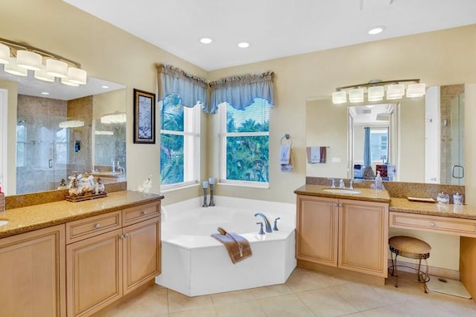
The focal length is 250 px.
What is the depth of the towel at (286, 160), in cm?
333.0
